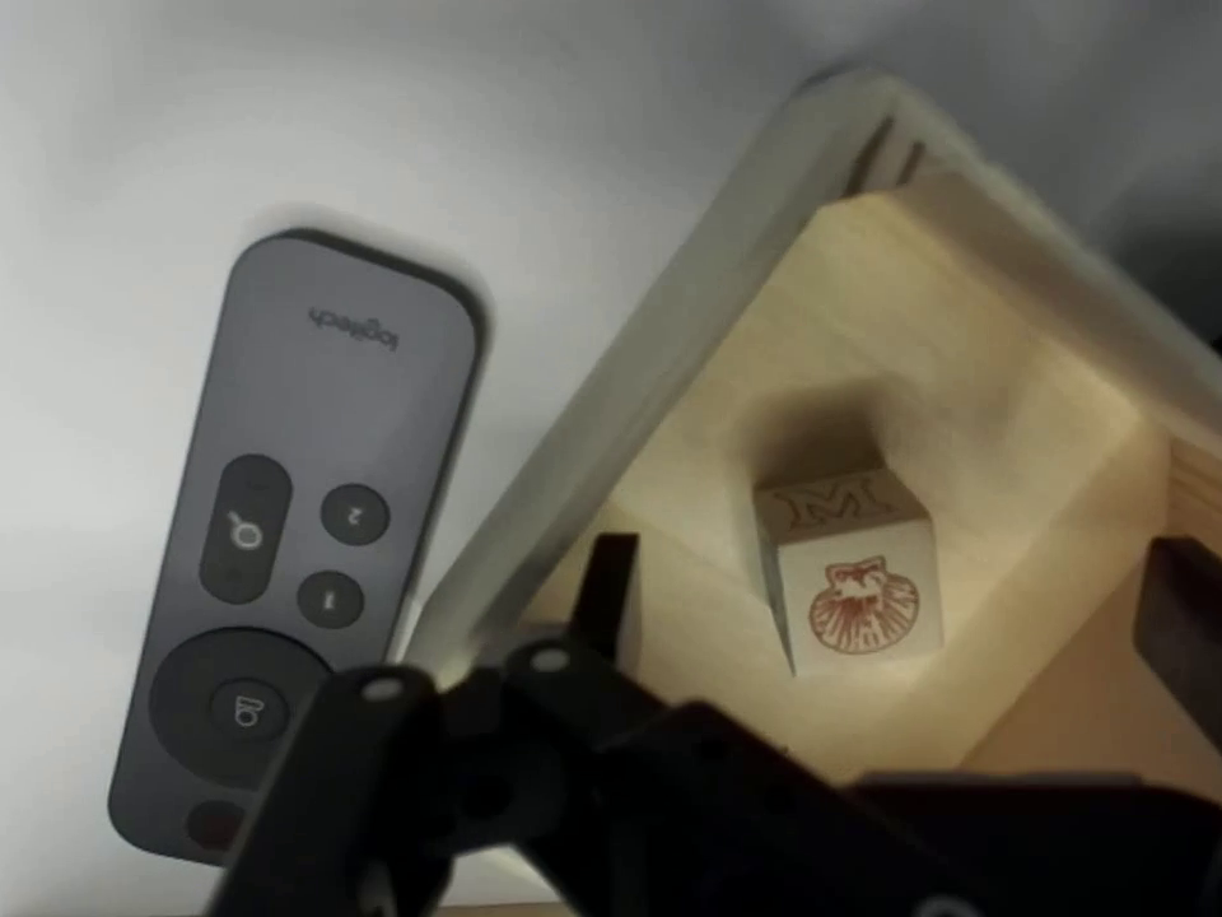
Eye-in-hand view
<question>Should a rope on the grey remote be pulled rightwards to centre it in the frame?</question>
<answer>yes</answer>
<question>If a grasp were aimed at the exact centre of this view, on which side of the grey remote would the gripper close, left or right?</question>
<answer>right</answer>
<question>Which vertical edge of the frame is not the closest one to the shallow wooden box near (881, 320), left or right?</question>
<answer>left</answer>
